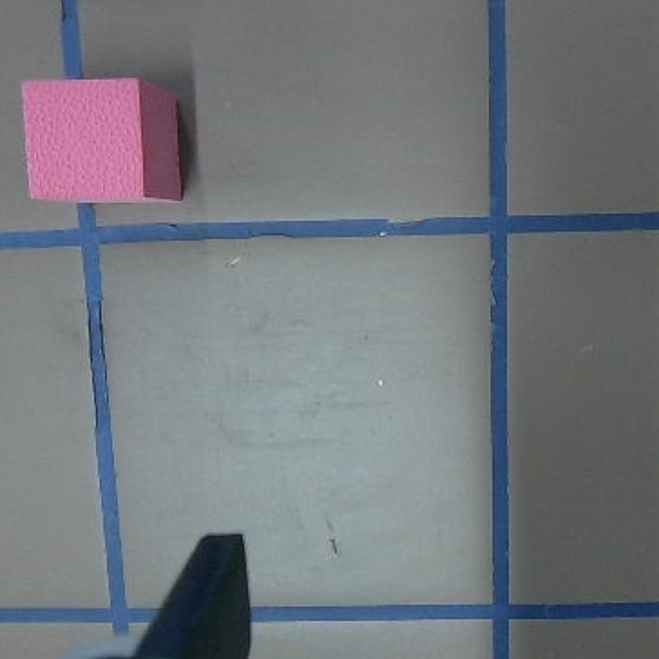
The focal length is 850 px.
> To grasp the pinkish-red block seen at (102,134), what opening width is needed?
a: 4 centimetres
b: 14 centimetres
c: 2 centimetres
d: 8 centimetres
d
